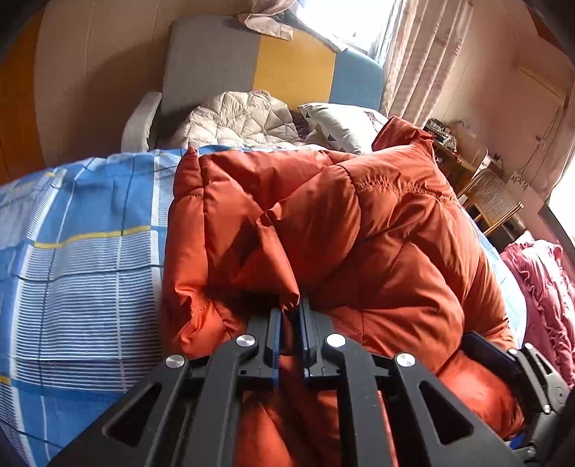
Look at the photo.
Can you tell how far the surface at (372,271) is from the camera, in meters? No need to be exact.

It's about 0.12 m away.

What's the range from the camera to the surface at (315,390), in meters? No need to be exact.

Its depth is about 0.07 m.

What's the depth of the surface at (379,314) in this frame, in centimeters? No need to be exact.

The depth is 11 cm.

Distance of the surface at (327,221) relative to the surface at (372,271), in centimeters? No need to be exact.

About 4 cm.

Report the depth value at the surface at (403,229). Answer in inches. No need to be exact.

Roughly 5 in.

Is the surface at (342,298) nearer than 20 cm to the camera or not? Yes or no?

yes

